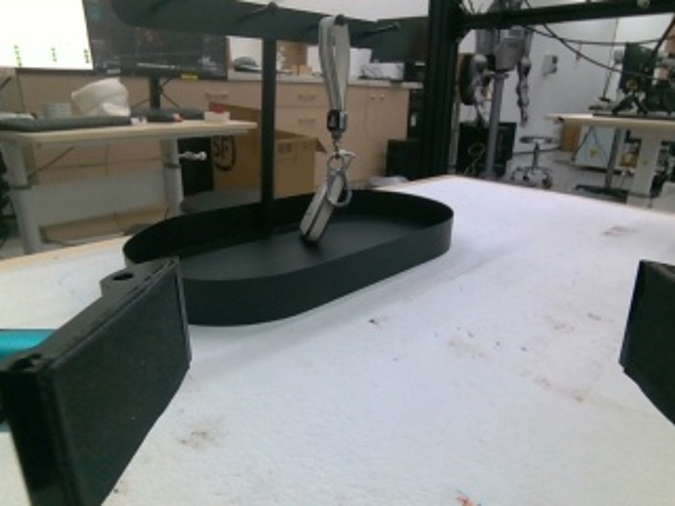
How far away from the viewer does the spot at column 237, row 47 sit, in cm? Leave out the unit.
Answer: 268.1
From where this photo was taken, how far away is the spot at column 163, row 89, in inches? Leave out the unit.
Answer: 84.8
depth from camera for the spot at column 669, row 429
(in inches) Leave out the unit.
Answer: 7.4
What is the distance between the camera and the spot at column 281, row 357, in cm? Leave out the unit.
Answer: 23.8
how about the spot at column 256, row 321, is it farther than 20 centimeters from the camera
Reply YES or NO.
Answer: YES
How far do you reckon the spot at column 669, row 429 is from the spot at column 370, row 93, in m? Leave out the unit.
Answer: 3.357
